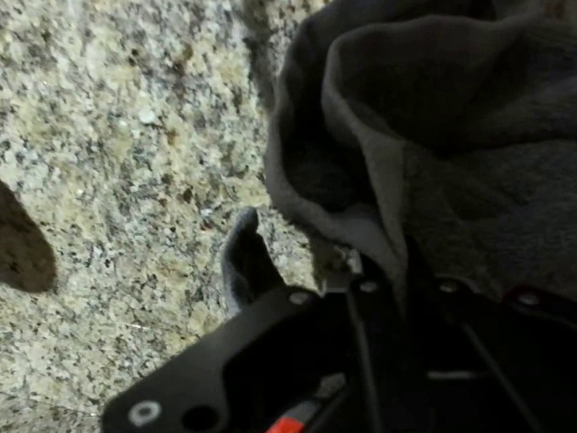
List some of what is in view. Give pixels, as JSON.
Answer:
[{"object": "towel", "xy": [562, 209]}]

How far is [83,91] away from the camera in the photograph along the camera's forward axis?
288 millimetres

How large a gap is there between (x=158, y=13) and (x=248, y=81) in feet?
0.189

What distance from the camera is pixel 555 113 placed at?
0.196m

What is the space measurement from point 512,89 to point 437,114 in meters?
0.035

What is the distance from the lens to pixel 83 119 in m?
0.296

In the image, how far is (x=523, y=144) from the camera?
0.201 m

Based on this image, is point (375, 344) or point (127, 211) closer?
point (375, 344)

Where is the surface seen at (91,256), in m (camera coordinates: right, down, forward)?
(-0.138, 0.028, 0.345)

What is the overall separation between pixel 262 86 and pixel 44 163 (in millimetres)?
154

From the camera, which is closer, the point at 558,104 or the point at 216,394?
the point at 216,394

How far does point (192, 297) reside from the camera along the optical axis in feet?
1.139

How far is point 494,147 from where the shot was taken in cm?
20.5

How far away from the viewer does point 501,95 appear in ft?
0.674

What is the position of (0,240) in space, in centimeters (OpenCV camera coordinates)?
(-20.5, 1.7, 35.2)

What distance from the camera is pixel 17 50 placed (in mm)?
282

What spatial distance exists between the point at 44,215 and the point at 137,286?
0.256 ft

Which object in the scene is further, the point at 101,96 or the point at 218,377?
the point at 101,96
